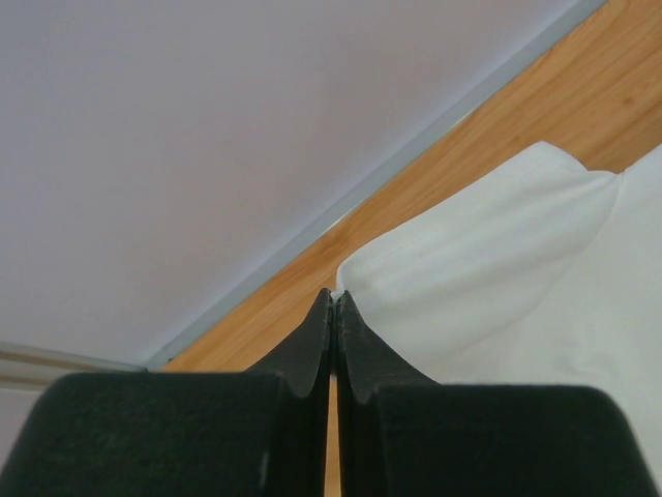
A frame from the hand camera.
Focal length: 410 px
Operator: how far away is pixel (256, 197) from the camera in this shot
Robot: 40.1 cm.
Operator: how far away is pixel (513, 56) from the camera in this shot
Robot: 41.8 cm.
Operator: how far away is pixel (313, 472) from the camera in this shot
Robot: 6.4 cm.
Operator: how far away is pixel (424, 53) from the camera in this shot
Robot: 37.1 cm.
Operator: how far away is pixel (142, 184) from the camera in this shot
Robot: 33.6 cm.
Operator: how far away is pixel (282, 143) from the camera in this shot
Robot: 37.1 cm.
